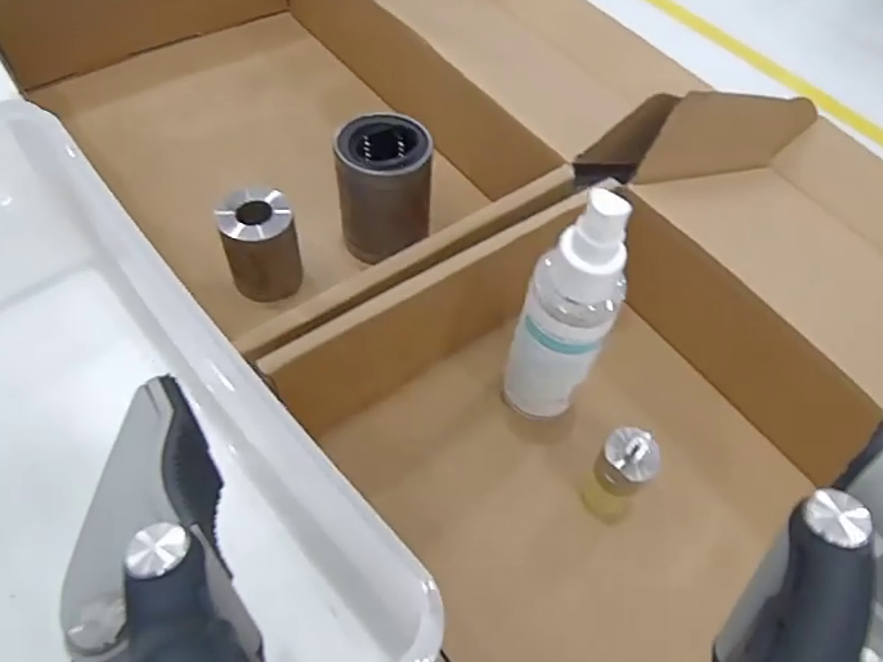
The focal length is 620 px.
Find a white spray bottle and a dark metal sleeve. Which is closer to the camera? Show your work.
White spray bottle: at (566, 314), depth ≈ 25.1 cm
Dark metal sleeve: at (384, 184), depth ≈ 31.6 cm
Compare the depths: 25.1 < 31.6
Closer: white spray bottle
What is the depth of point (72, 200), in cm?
29.6
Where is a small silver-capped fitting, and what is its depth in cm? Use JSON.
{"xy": [623, 474], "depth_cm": 26.9}
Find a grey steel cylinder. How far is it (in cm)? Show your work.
Position in the image: (258, 241)
Edges: (247, 189), (275, 300)
Span in pixels = √((275 - 247)² + (300 - 189)²) = 114 px
Real span ≈ 6.0 cm
Depth = focal length × real span / span in pixels = 620 × 6.0 / 114 = 32.6 cm
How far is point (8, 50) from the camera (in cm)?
37.8
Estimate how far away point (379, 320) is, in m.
0.27
